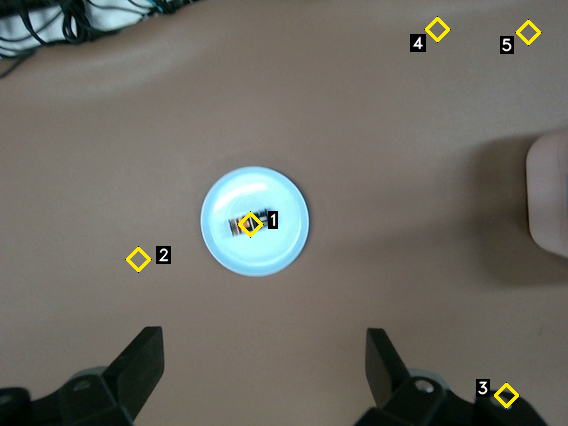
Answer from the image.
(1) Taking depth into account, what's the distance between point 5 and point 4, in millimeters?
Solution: 145 mm.
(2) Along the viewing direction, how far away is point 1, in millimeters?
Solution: 596 mm.
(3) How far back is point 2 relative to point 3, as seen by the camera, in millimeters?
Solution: 525 mm.
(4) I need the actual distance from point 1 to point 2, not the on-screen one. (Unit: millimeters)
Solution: 219 mm.
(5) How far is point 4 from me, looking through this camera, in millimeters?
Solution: 568 mm.
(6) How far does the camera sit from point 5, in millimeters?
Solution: 560 mm.
